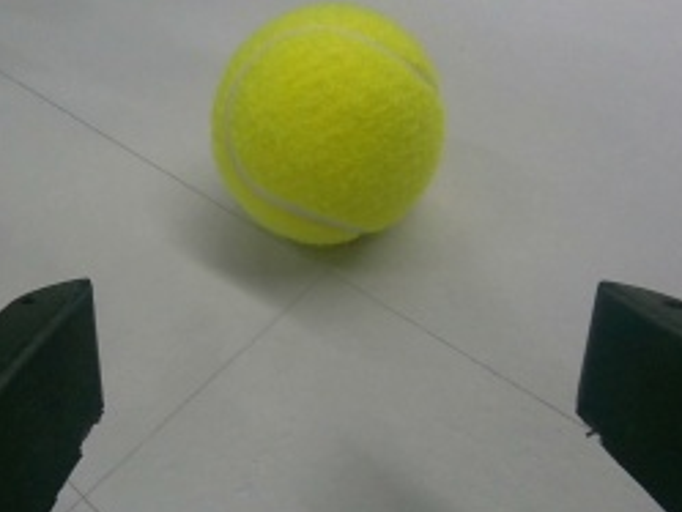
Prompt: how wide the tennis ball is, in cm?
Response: 6.2 centimeters

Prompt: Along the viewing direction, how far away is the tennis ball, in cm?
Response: 14.3 centimeters

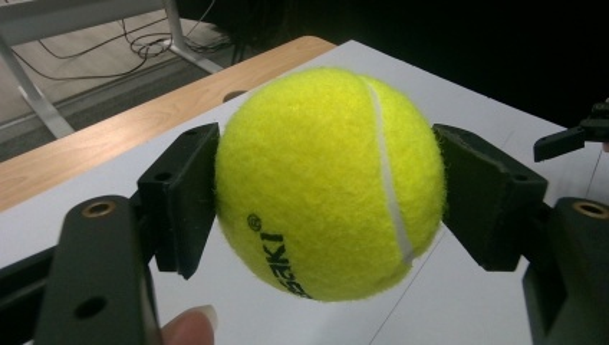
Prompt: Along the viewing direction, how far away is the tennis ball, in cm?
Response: 7.4 centimeters

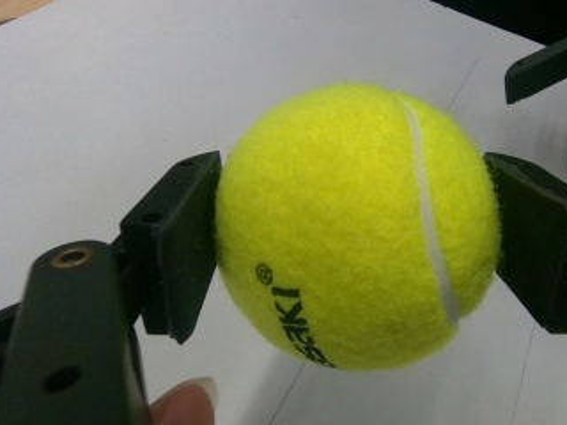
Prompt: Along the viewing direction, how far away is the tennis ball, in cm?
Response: 7.4 centimeters

